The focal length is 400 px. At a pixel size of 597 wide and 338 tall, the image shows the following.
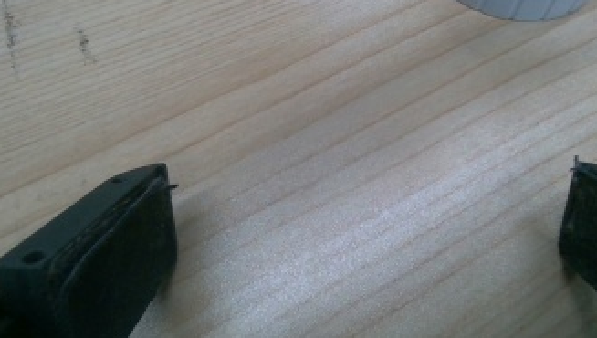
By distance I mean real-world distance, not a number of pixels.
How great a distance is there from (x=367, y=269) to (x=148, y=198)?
5.1 centimetres

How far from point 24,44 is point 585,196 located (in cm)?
16.0

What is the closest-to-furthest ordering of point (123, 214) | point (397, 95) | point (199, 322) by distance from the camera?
point (123, 214), point (199, 322), point (397, 95)

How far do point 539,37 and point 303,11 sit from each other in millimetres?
75

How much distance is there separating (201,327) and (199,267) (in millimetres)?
13

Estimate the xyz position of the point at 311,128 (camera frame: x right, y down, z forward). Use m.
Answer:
(0.004, -0.011, 0.110)

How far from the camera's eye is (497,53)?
0.381 ft

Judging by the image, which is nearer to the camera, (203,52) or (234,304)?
(234,304)

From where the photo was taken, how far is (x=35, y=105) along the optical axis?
119 mm

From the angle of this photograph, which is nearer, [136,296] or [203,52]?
[136,296]

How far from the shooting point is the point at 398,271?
92 mm

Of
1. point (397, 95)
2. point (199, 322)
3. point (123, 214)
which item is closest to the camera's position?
point (123, 214)

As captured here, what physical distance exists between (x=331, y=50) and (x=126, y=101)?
2.45 inches

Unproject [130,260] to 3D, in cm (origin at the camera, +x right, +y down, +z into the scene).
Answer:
(-2.9, 1.6, 7.2)

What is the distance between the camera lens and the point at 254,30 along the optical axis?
0.413 ft

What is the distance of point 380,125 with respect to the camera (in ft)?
0.356

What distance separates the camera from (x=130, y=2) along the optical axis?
0.441 feet

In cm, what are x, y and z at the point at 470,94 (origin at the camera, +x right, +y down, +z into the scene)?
(5.0, -2.2, 11.1)

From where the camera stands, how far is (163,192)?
0.268 feet

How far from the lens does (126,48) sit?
0.126 metres

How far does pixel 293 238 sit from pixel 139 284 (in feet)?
0.117

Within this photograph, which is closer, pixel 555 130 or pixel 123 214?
pixel 123 214

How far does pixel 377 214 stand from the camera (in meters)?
0.098
